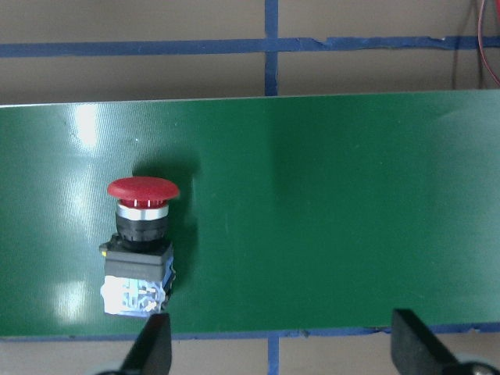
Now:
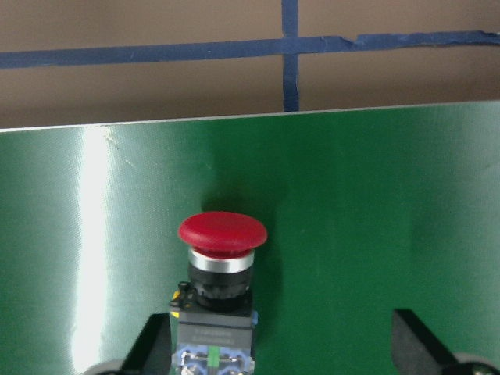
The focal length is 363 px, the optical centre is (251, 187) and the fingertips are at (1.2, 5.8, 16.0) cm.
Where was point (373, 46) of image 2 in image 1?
[339, 47]
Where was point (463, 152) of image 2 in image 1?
[396, 132]
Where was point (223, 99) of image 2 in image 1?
[214, 87]
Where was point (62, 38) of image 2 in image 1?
[81, 33]
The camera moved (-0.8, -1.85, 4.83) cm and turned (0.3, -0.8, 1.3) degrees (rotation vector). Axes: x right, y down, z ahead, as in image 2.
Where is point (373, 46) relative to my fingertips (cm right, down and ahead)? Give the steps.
In image 1: (339, 47)
Lens distortion: small
Corrected for the turn = (339, 47) rotated by (-0.3, 0.8, -1.3) degrees = (341, 47)
Disparity in x = 341 − 373 = -32 px
Pixels from centre = 341 − 251 = 90 px
Depth = (focal length × move right − pixels from centre × move ahead) / disparity = (363 × (-0.8) − 90 × 4.83) / (-32) = (-290.4 − 434.7) / (-32) = -725.1 / (-32) = 22.7 cm
Right of the camera = (x − centre x) × depth / focal length = (373 − 251) × 22.7 / 363 = 7.6 cm
Down from the camera = (y − centre y) × depth / focal length = (46 − 187) × 22.7 / 363 = -8.8 cm
Offset = (right, down, depth) − fingertips = (7.6, -8.8, 22.7) − (1.2, 5.8, 16.0) = (6.4, -14.6, 6.7) cm
Between the fingers? no
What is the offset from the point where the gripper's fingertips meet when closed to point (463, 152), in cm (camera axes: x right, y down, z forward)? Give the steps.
In image 1: (396, 132)
Lens distortion: small
Corrected for the turn = (396, 132) rotated by (-0.3, 0.8, -1.3) degrees = (401, 130)
Disparity in x = 401 − 463 = -62 px
Pixels from centre = 401 − 251 = 150 px
Depth = (focal length × move right − pixels from centre × move ahead) / disparity = (363 × (-0.8) − 150 × 4.83) / (-62) = (-290.4 − 724.5) / (-62) = -1014.9 / (-62) = 16.4 cm
Right of the camera = (x − centre x) × depth / focal length = (463 − 251) × 16.4 / 363 = 9.6 cm
Down from the camera = (y − centre y) × depth / focal length = (152 − 187) × 16.4 / 363 = -1.6 cm
Offset = (right, down, depth) − fingertips = (9.6, -1.6, 16.4) − (1.2, 5.8, 16.0) = (8.4, -7.4, 0.4) cm
Between the fingers? no
